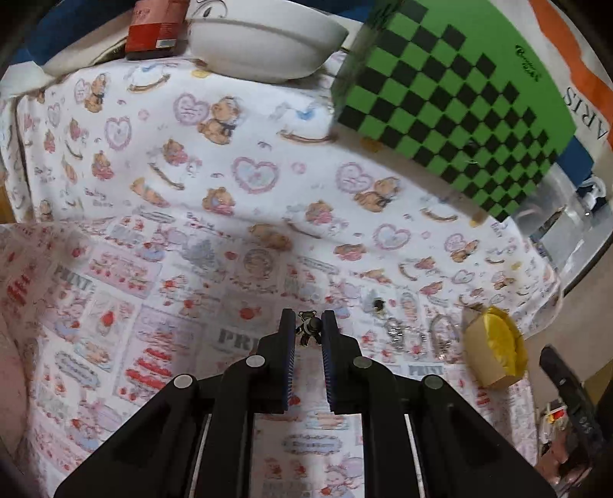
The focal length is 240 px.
Which is closer to where the photo was taken from, the spot at pixel (x=356, y=118) or the spot at pixel (x=160, y=304)? Reply in plain English.
Of the two, the spot at pixel (x=356, y=118) and the spot at pixel (x=160, y=304), the one nearest the camera is the spot at pixel (x=356, y=118).
Is the spot at pixel (x=174, y=245) further back in the scene than the spot at pixel (x=438, y=152)? Write 1 for yes and 0 for no.
1
How far from the camera would you say the spot at pixel (x=261, y=176) is? In millimeters, please. No need to be exact. Reply in plain English.
The spot at pixel (x=261, y=176) appears at a camera distance of 170 mm.
From the viewpoint of this shot, is the spot at pixel (x=330, y=204) under 460 mm away? Write 1 for yes and 0 for no.
1
If you measured straight from the spot at pixel (x=261, y=176) to the spot at pixel (x=174, y=245) with a ruler, what would you get? In millimeters, please. No need to be exact. Reply in plain English.
The straight-line distance between the spot at pixel (x=261, y=176) and the spot at pixel (x=174, y=245) is 100 mm.
Could you work out the distance between the spot at pixel (x=356, y=118) and the spot at pixel (x=330, y=204)? In millimeters, please. No need to be exact. Reply in plain English.
The actual distance between the spot at pixel (x=356, y=118) and the spot at pixel (x=330, y=204) is close to 80 mm.
